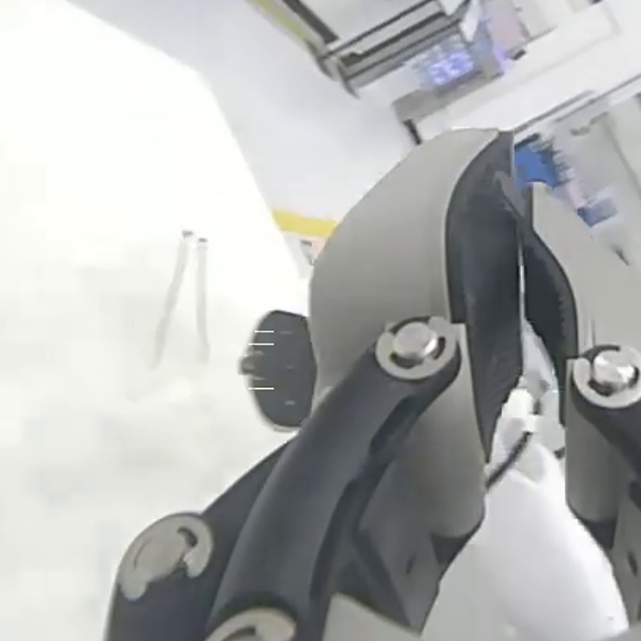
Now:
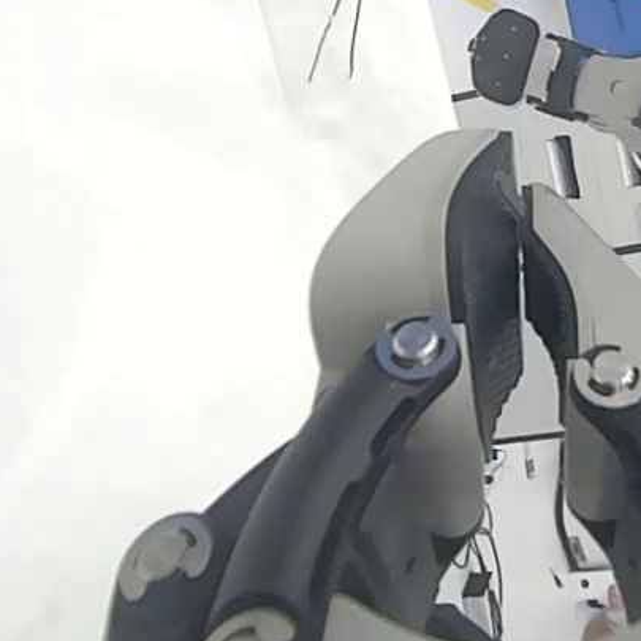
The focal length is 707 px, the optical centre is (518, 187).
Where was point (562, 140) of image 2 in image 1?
hidden
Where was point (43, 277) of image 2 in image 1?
out of view
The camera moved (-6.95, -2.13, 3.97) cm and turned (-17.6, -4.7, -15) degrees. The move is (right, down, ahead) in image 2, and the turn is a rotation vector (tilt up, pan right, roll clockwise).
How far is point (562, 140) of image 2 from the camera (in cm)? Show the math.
In image 1: hidden, so can't triangulate
Depth by eye ~ 127.1 cm
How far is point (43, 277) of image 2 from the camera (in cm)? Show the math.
In image 1: out of view, so can't triangulate
Depth by eye ~ 25.7 cm
